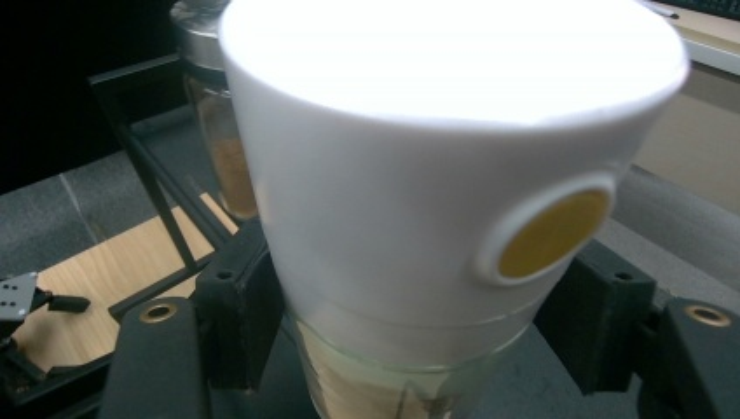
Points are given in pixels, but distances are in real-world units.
est. distance the point at <625, 295> to the point at <498, 386>:
3.6 inches
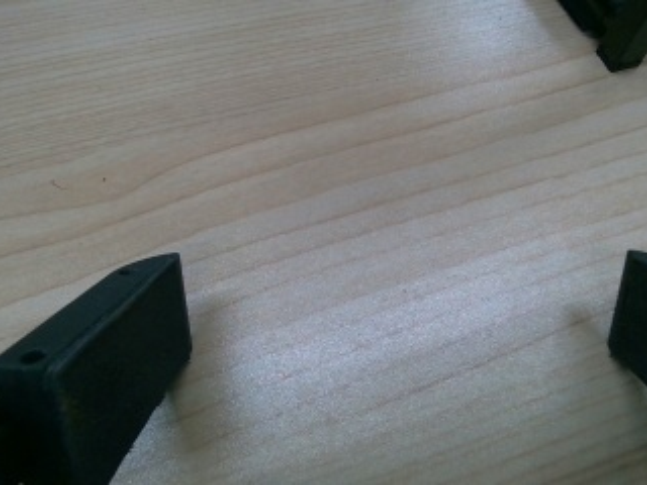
est. distance the point at <360, 73> to the point at <488, 318>:
3.1 inches
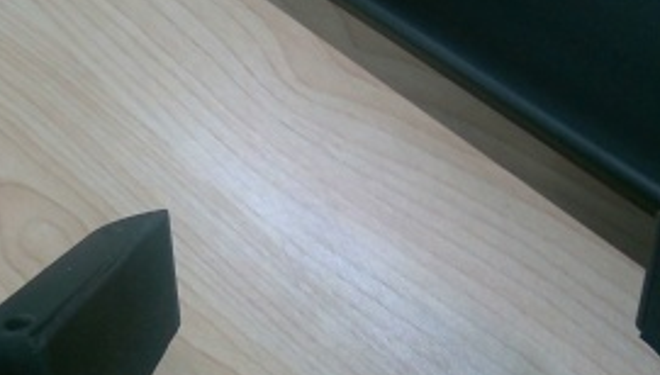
est. distance the point at <339, 147> to the point at <25, 164>:
4.4 inches
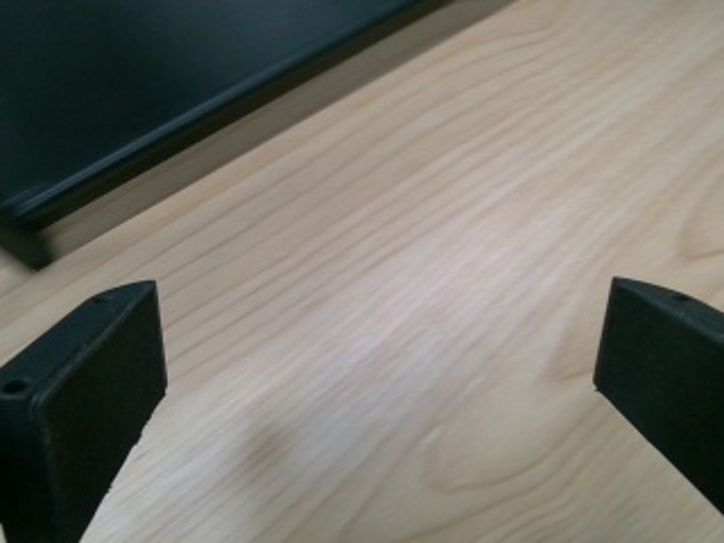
est. distance the point at <340, 143> to the point at <569, 415>:
4.8 inches
